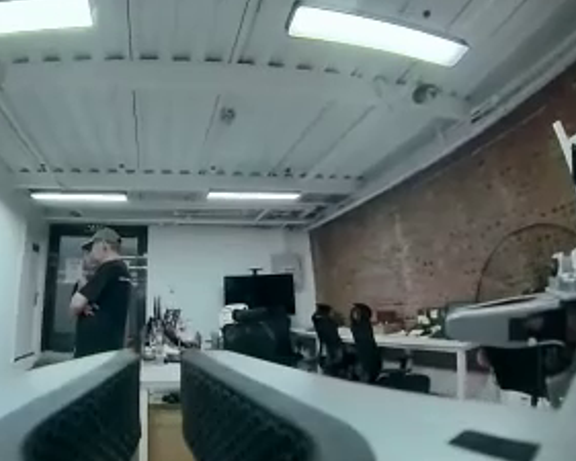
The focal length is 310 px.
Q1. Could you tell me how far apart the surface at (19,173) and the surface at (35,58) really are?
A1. About 7.2 feet.

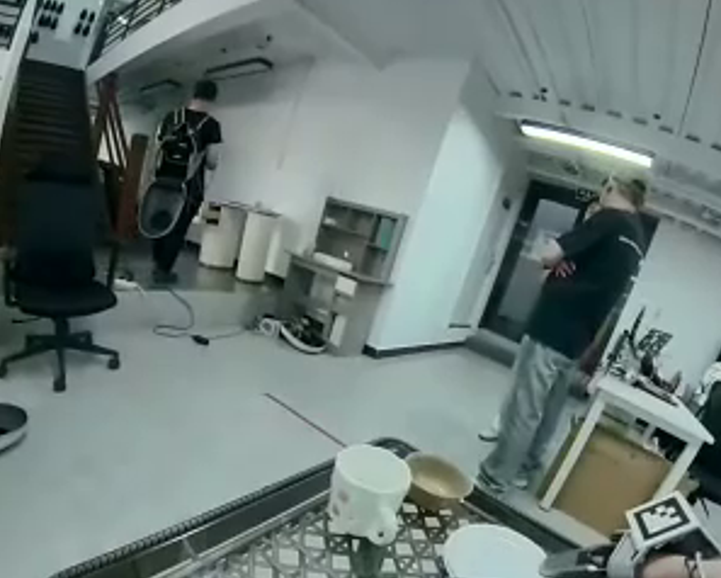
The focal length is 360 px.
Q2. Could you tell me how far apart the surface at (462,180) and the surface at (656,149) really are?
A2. About 5.9 feet.

